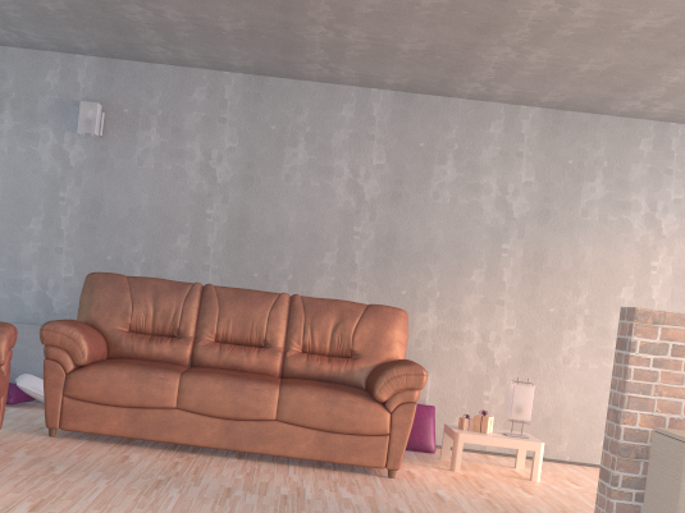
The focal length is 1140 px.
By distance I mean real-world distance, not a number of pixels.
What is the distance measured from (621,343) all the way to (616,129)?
3907 mm

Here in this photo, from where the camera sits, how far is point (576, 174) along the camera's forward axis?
816 centimetres

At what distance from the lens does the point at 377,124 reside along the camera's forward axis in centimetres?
812

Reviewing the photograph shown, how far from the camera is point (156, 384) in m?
6.24

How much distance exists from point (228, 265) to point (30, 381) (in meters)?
1.61

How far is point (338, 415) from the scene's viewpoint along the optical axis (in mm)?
6262

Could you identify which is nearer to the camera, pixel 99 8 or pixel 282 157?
pixel 99 8

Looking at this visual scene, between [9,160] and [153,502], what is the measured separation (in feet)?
13.1

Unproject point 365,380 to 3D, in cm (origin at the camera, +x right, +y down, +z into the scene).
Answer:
(14, 76, 694)

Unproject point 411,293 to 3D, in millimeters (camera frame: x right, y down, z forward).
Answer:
(486, 266, 8083)

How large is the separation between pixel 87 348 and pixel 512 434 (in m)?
2.72

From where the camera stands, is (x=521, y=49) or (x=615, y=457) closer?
(x=615, y=457)

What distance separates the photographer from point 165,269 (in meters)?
8.01

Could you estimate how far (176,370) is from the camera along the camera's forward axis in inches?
251

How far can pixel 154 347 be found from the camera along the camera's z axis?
684cm

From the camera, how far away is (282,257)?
26.4ft

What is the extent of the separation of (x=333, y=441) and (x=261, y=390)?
0.49 meters

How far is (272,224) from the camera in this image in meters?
8.06

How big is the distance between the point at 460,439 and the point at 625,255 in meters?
2.09

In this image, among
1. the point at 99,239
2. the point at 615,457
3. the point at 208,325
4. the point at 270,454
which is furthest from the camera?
the point at 99,239

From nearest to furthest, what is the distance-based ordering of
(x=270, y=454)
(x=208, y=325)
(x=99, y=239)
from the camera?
(x=270, y=454)
(x=208, y=325)
(x=99, y=239)

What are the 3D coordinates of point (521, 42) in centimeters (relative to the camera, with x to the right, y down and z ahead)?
(97, -116, 637)

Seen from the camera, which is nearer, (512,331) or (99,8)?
(99,8)
